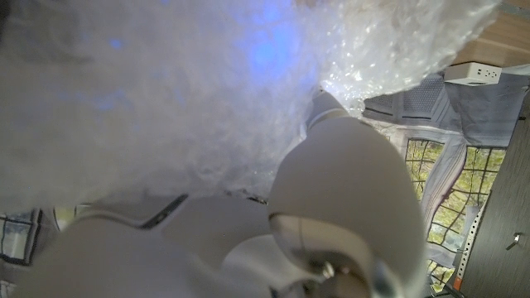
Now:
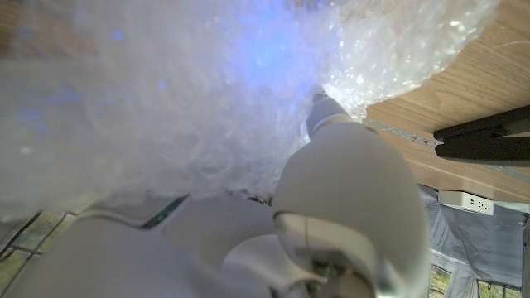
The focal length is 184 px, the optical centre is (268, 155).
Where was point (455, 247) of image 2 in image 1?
[452, 120]
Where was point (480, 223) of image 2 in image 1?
[482, 96]
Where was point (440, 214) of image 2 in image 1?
[444, 92]
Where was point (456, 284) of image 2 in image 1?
[447, 152]
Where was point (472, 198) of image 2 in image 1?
[480, 67]
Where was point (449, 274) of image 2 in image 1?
[442, 145]
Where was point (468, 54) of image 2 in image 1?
out of view
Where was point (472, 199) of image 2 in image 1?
[480, 68]
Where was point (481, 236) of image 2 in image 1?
[481, 107]
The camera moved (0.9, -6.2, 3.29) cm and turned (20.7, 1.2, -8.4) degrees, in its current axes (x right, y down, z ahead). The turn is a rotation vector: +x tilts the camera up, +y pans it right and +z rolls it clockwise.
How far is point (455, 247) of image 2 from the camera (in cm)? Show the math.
Match in image 1: (452, 120)
Lens distortion: small, but non-square pixels can throw off triangulation
Depth ≈ 61.2 cm
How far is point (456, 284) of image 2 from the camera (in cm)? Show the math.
Match in image 1: (447, 152)
Lens distortion: small, but non-square pixels can throw off triangulation
Depth ≈ 58.5 cm
